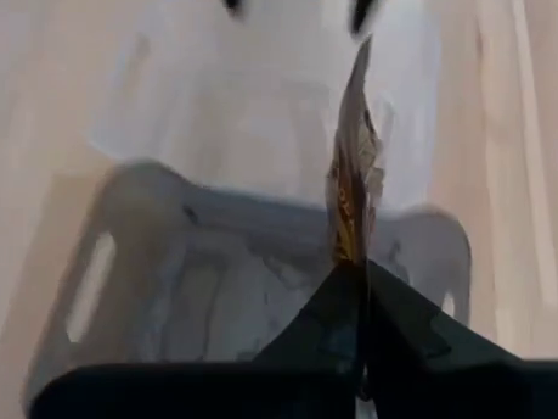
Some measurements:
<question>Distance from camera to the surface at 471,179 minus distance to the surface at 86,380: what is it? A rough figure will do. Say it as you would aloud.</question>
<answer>ten inches</answer>
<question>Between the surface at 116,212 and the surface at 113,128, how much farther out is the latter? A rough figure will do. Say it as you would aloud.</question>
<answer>four inches</answer>
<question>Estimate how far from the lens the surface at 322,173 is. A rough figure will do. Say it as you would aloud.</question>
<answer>twelve inches</answer>
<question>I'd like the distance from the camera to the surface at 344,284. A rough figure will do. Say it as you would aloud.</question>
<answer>three inches</answer>
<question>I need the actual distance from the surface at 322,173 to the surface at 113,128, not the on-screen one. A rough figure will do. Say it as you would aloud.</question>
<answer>seven inches</answer>
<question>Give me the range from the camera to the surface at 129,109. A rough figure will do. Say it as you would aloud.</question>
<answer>thirteen inches</answer>
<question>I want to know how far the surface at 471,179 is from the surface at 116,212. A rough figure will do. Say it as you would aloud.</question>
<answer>ten inches</answer>
